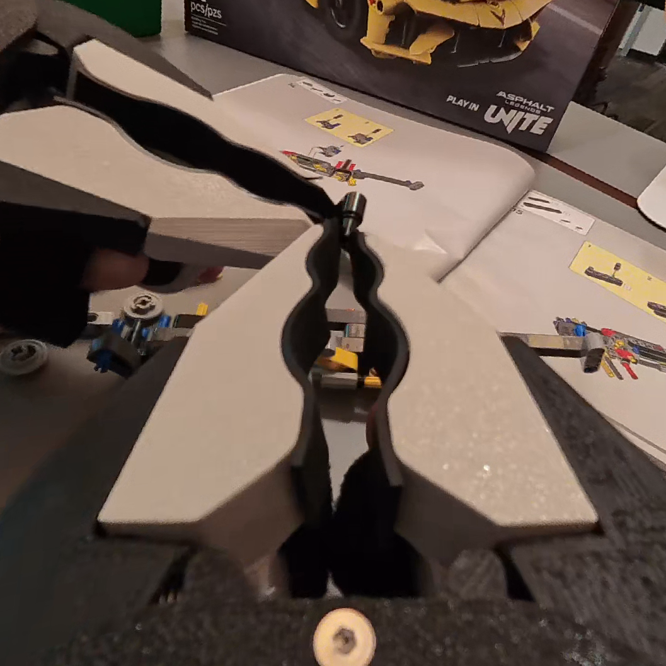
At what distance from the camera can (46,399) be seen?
0.219 m

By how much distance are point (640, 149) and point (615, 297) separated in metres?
0.276

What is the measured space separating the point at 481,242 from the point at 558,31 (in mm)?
202

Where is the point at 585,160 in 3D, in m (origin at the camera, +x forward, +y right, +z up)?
(0.452, 0.238, 0.164)

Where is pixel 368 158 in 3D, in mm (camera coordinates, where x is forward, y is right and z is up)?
(382, 29, 137)

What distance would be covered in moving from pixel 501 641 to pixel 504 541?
0.047 ft

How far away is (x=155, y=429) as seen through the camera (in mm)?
80

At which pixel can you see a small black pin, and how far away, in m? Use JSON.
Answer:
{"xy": [352, 208], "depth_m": 0.144}

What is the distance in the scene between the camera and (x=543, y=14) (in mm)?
374

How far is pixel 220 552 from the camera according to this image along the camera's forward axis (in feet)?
0.209

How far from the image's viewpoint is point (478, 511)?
6.6 centimetres

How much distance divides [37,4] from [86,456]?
151 mm

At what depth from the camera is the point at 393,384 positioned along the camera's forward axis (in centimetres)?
9.4

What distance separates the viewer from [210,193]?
139mm

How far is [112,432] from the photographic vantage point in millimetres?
80
